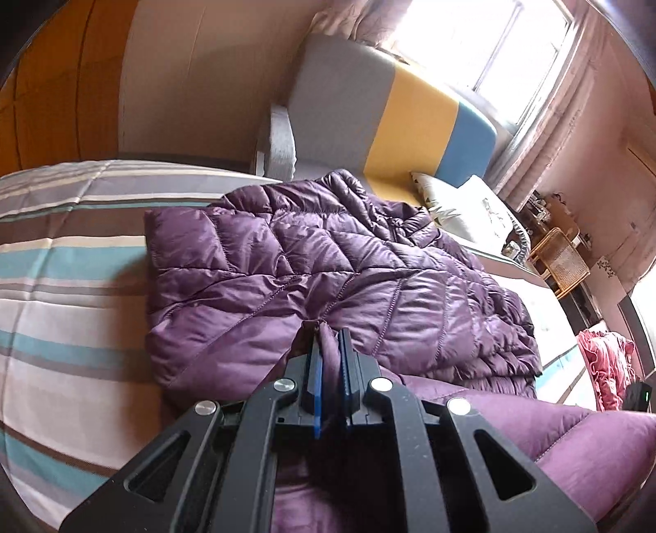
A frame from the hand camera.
lens-to-spot at (493, 203) distance - 34.4 in
the spot at (506, 135) vs the spot at (212, 301) farther - the spot at (506, 135)
nearer the camera, the spot at (477, 165) or the spot at (258, 266) - the spot at (258, 266)
closest to lens, the spot at (273, 394) or the spot at (429, 351) - the spot at (273, 394)
